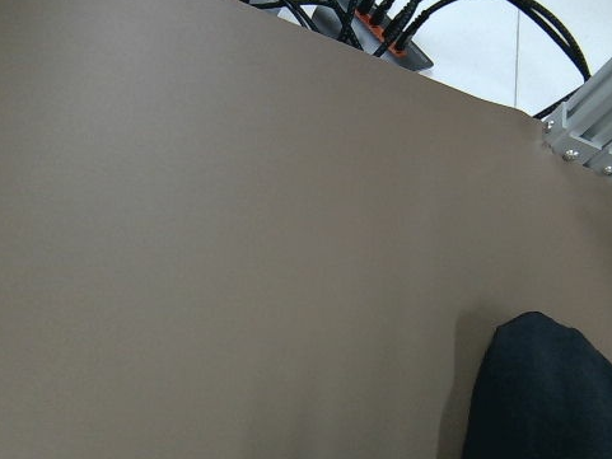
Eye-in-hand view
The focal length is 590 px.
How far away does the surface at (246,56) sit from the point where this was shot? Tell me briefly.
Approximately 39.4 cm.
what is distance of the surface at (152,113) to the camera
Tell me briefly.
35.1 cm.
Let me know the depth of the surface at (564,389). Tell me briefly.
Somewhere near 32.5 cm.
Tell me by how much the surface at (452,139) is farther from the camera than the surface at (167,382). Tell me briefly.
14.1 cm.
